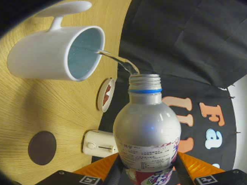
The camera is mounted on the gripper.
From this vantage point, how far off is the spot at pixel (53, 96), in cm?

20.0 cm

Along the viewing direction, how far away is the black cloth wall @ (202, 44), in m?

0.718 m

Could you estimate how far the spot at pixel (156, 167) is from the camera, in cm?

9.0 cm

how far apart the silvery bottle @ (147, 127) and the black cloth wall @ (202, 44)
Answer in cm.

94.9 cm

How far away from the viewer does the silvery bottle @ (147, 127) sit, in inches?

3.4 in

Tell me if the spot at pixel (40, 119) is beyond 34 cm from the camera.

no

